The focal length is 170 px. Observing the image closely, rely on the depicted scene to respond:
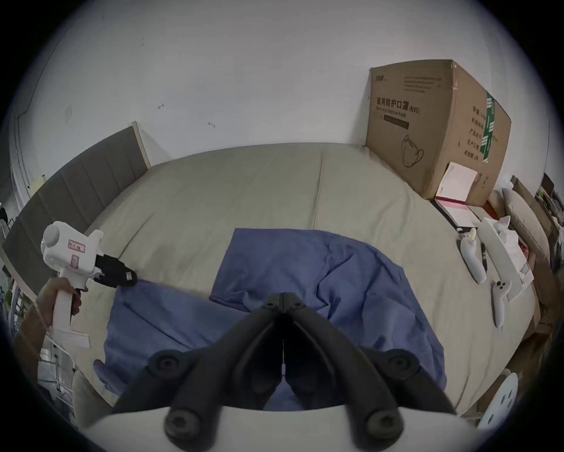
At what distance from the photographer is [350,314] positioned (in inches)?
8.26

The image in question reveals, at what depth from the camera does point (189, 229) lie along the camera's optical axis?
37.0 cm

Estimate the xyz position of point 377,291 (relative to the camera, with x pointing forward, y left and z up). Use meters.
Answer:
(0.224, -0.150, -0.103)

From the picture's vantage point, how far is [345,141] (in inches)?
34.41

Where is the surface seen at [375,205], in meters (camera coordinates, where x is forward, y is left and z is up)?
(0.402, -0.251, 0.057)

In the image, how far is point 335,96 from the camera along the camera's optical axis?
696 mm

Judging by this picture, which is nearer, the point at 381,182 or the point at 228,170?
the point at 381,182

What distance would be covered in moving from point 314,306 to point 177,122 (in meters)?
1.170

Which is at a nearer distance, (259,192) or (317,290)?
(317,290)

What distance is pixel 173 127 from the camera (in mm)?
791

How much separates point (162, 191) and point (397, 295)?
795mm

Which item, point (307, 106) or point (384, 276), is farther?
point (307, 106)

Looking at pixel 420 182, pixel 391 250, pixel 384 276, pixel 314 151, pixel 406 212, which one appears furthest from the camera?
pixel 314 151

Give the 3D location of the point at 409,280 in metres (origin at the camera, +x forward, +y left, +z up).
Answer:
(0.236, -0.231, -0.098)

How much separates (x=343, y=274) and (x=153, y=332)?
12.96 inches

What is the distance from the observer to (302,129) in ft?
2.759

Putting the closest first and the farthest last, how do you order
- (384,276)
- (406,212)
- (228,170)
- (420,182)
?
(384,276)
(406,212)
(420,182)
(228,170)

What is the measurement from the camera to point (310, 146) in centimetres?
81.1

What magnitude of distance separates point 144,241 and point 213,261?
246 mm

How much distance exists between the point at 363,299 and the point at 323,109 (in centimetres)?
92.7

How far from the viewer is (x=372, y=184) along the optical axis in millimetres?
487

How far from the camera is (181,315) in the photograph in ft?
0.679

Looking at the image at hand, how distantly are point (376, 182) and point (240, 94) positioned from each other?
80.8 cm
